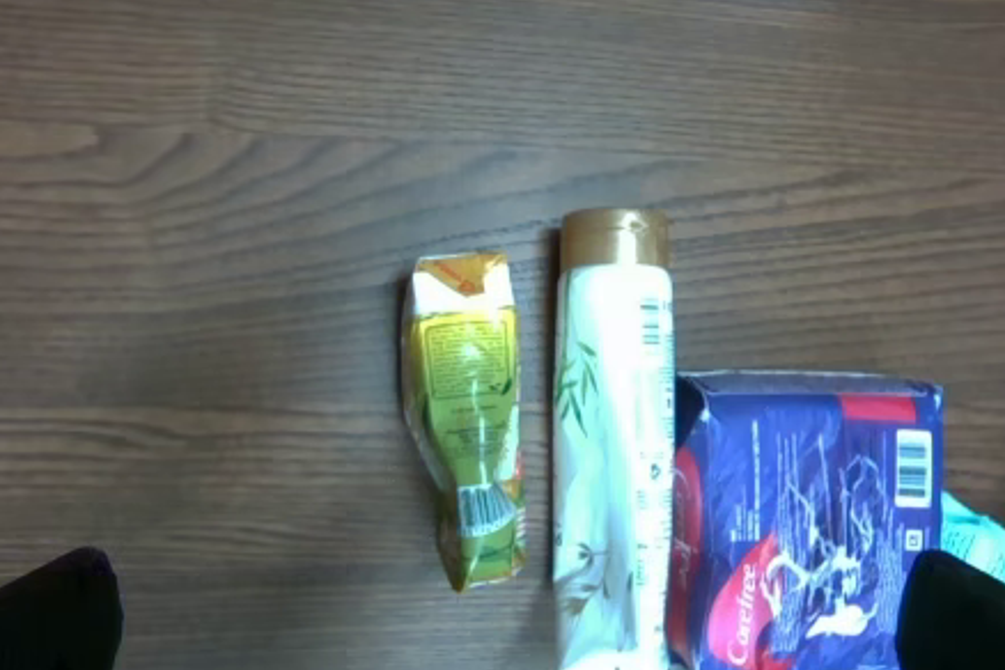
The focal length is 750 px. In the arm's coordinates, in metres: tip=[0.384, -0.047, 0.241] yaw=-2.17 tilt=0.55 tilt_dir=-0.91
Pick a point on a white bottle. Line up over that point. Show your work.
White bottle: at (613, 336)
Spot straight below the gripper: (393, 441)
Error right in the picture ≈ 0.087 m
Error up in the picture ≈ 0.047 m
Picture right, in the arm's axes = (cos(yaw), sin(yaw)) = (cos(-2.17), sin(-2.17)) = (-0.564, -0.826)
Picture up, in the arm's axes = (-sin(yaw), cos(yaw)) = (0.826, -0.564)
Move = error right * picture right + error up * picture up = 0.087 * (-0.564, -0.826) + 0.047 * (0.826, -0.564) = (-0.010, -0.098) m
New position = tip + move = (0.384, -0.047) + (-0.010, -0.098) = (0.374, -0.145) m
Distance to move = sqrt((-0.010)^2 + (-0.098)^2) = 0.099 m
Lined up before the move (within 0.02 m)? 0.099 >= 0.02, so no
